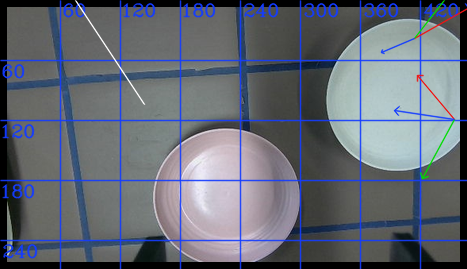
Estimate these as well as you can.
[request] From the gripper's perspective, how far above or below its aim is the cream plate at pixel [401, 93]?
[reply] Up 0.044 meters.
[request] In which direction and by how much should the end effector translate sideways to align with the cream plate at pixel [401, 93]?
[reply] Right 0.200 meters.
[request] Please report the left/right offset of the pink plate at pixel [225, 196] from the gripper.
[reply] Left 0.044 meters.
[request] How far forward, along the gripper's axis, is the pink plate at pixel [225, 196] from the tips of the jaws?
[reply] 0.360 meters.
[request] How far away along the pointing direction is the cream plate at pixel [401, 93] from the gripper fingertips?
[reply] 0.350 meters.
